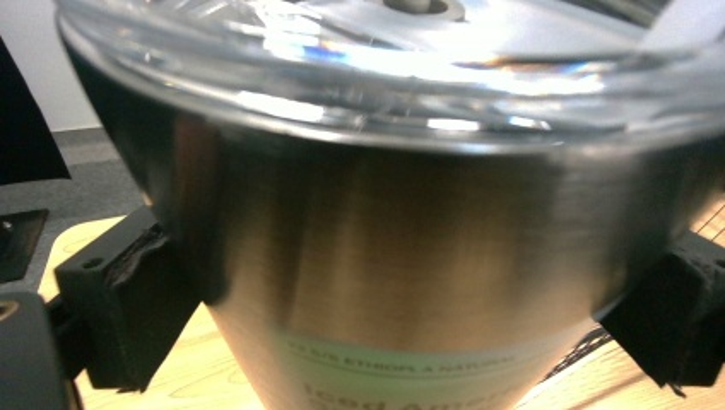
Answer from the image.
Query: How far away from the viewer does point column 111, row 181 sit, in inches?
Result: Maybe 54.0 in.
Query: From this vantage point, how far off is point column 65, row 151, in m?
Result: It's 1.494 m away.
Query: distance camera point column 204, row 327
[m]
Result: That's 0.297 m.
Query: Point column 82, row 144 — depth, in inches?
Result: That's 60.5 in.
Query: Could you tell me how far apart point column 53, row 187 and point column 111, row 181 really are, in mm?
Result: Around 187 mm.
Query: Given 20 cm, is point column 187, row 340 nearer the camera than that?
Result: No
